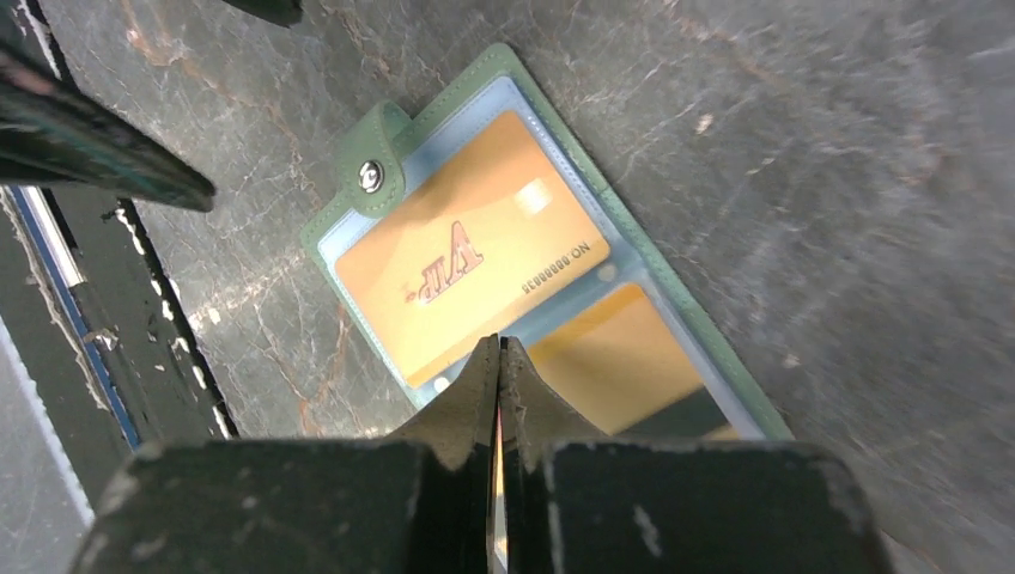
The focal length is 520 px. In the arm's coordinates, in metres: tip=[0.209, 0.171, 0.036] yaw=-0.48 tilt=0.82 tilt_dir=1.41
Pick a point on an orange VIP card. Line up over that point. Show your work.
Orange VIP card: pixel (487, 239)
Going straight down, the gripper lands at: (525, 329)
Error right in the image ≈ -0.010 m
Error up in the image ≈ 0.030 m
Image right, in the arm's axes = (cos(yaw), sin(yaw)) = (cos(-0.48), sin(-0.48)) = (0.887, -0.462)
Image up, in the arm's axes = (-sin(yaw), cos(yaw)) = (0.462, 0.887)
Move = error right × image right + error up × image up = -0.010 × (0.887, -0.462) + 0.030 × (0.462, 0.887) = (0.005, 0.031) m
Target = tip + move = (0.209, 0.171) + (0.005, 0.031) = (0.214, 0.202) m
Distance to move = √(0.005² + 0.031²) = 0.031 m
Lined up before the move (within 0.02 m)? 0.031 ≥ 0.02, so no
